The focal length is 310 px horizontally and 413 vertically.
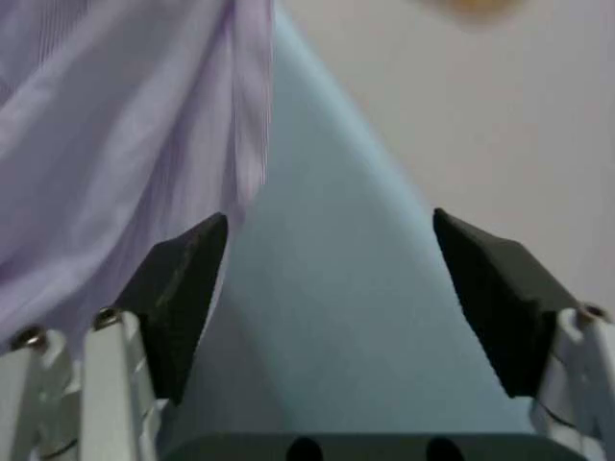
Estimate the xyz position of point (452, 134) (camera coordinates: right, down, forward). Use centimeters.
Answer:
(29.6, -14.6, 62.5)

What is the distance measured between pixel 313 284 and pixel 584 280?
46.4 centimetres

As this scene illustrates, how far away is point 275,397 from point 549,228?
21.98 inches

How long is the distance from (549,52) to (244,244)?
0.639 m

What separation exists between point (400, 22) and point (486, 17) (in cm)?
16.8

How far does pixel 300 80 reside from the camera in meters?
0.654

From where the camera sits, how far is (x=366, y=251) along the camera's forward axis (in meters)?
0.562

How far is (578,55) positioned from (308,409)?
26.36 inches

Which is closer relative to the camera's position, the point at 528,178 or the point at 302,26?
the point at 528,178

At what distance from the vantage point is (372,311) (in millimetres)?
550

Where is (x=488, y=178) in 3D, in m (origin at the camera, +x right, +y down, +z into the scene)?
(0.351, -0.077, 0.592)

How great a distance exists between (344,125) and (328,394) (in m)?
0.390

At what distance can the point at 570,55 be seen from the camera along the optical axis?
535 millimetres

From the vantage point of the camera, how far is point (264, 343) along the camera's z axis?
0.648 metres

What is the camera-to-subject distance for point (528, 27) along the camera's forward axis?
1.853 ft

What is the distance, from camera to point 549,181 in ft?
1.793

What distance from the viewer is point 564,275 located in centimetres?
53.3

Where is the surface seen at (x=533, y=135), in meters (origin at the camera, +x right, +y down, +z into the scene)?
(0.415, -0.130, 0.559)

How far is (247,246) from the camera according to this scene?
683 mm

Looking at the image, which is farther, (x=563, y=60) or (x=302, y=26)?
(x=302, y=26)
